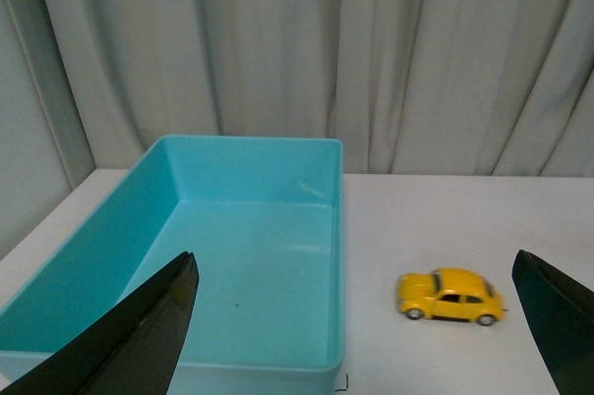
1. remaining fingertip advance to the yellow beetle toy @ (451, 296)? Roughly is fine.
19 cm
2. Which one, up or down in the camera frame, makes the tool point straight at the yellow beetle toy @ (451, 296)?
down
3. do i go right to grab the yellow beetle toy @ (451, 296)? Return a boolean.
true
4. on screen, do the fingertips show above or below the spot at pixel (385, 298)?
above
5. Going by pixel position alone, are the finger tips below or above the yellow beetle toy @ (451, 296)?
above
